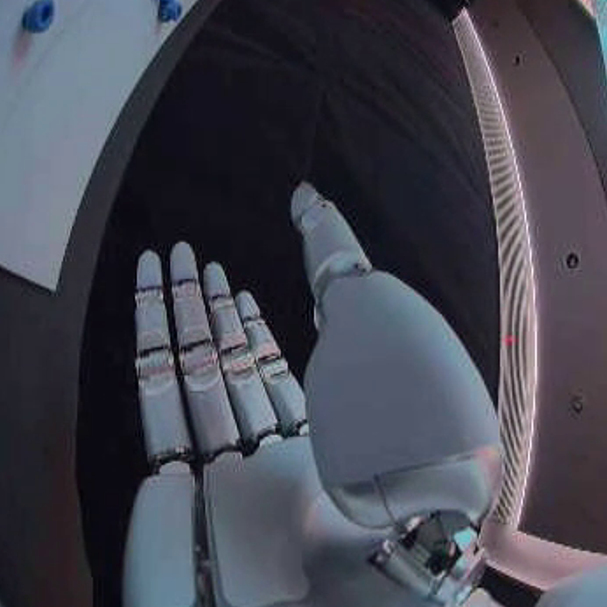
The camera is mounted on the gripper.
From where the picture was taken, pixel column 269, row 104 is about 65 centimetres away.
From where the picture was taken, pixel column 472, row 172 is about 104 centimetres away.
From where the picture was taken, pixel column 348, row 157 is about 74 centimetres away.
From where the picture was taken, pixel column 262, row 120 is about 63 centimetres away.
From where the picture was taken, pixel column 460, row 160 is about 100 centimetres away.
